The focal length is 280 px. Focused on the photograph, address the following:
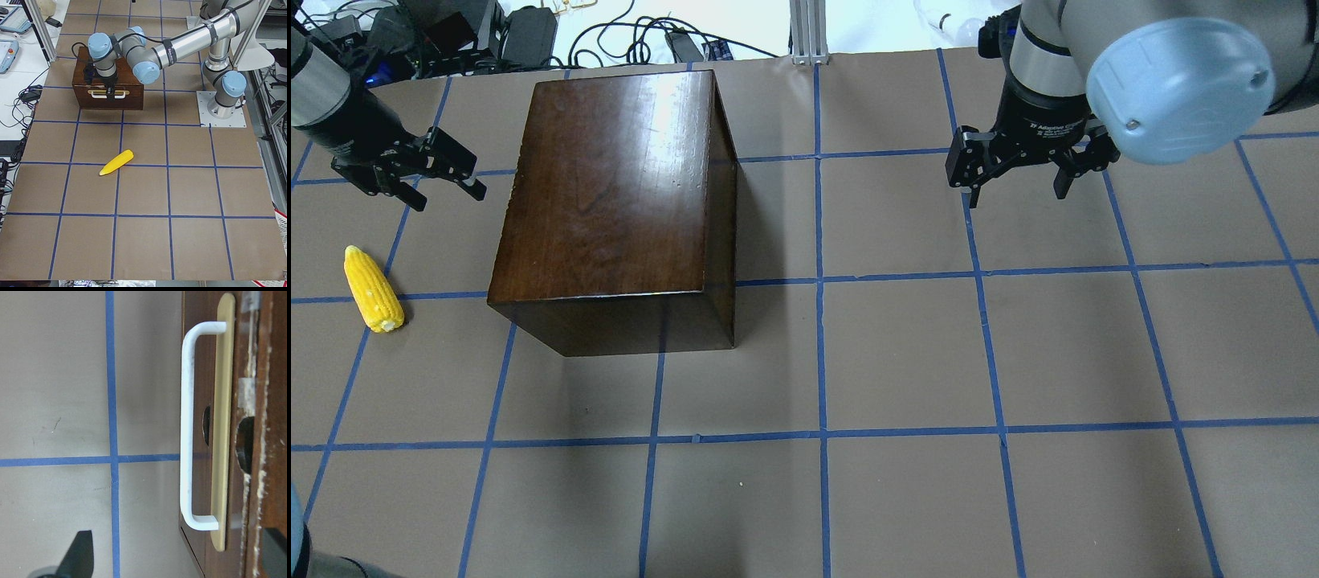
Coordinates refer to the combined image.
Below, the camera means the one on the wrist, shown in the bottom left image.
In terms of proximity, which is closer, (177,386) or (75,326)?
(75,326)

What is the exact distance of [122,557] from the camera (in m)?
0.403

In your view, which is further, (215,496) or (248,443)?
(215,496)

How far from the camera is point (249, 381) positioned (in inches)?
6.77

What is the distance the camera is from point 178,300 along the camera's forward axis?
34.6cm

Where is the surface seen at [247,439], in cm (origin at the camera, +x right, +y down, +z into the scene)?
(6.9, 0.3, 18.2)

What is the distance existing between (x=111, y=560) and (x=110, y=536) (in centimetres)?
3.8

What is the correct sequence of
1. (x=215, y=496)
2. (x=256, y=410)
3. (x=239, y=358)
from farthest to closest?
(x=215, y=496) → (x=239, y=358) → (x=256, y=410)

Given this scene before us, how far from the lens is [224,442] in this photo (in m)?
0.206

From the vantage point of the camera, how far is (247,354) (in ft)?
0.570

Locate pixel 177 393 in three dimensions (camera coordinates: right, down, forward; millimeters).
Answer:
(46, -55, 368)

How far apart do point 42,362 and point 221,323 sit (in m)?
0.230

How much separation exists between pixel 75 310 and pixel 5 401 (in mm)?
139

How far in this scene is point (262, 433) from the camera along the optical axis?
0.536 feet

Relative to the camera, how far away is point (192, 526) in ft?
0.741

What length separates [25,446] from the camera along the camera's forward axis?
0.359 metres

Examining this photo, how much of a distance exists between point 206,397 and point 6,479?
10.87 inches
